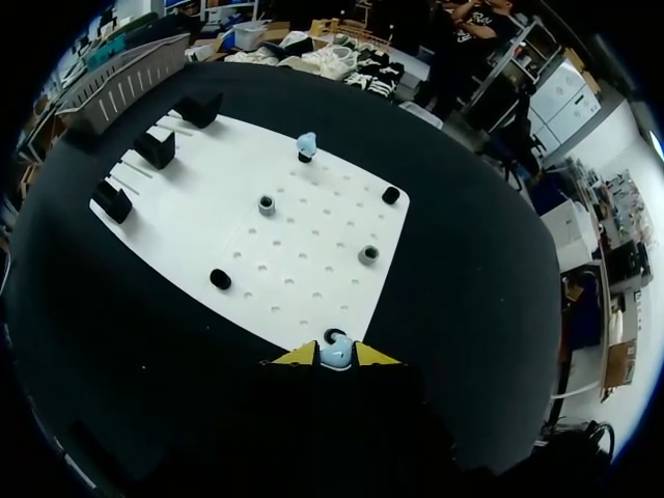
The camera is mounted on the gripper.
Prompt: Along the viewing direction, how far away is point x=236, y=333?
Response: around 0.128 m

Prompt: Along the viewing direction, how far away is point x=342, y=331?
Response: around 0.127 m

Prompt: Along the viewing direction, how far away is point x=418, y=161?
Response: around 0.224 m

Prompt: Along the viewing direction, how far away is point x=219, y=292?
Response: around 0.128 m

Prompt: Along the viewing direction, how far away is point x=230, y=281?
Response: around 0.129 m

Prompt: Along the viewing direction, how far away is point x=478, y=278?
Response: around 0.192 m

